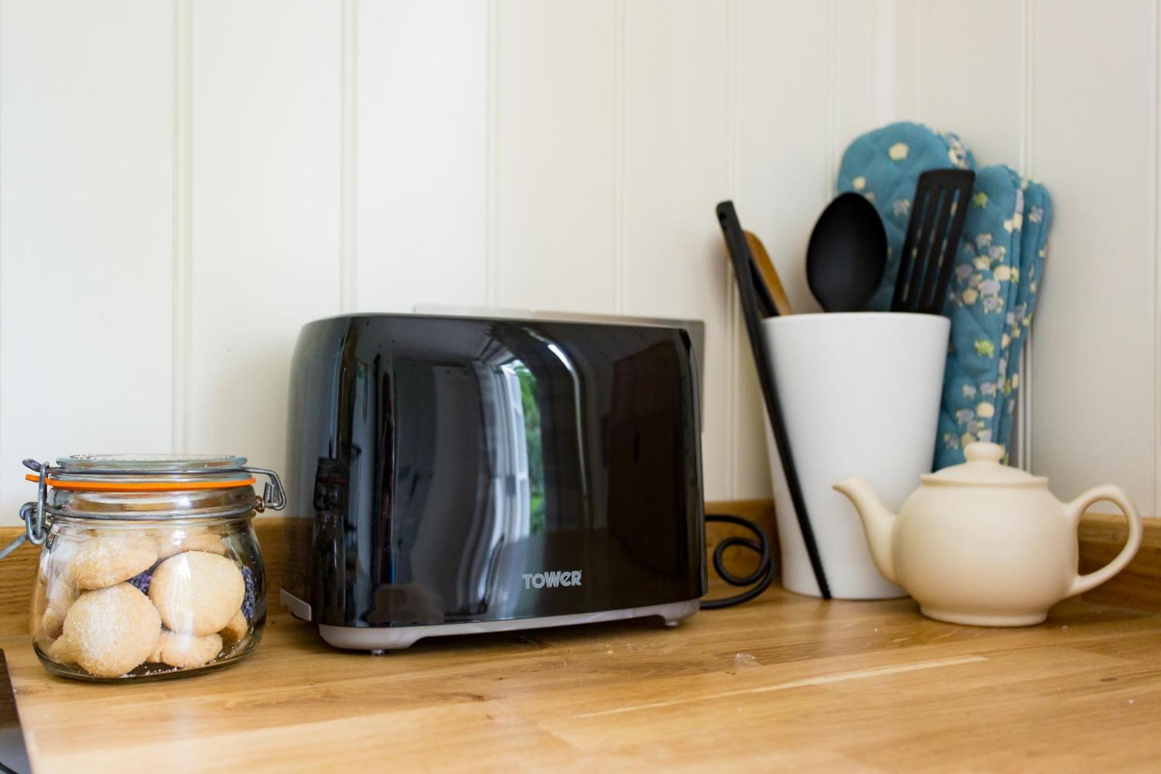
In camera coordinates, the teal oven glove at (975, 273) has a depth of 1148 millimeters.
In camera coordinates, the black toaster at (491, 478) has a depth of 938 millimeters.
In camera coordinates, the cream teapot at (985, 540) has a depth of 1001 millimeters.
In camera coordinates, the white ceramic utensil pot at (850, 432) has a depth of 1110 millimeters.
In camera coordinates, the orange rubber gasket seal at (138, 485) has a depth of 858 millimeters.
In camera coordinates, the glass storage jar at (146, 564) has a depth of 847 millimeters.
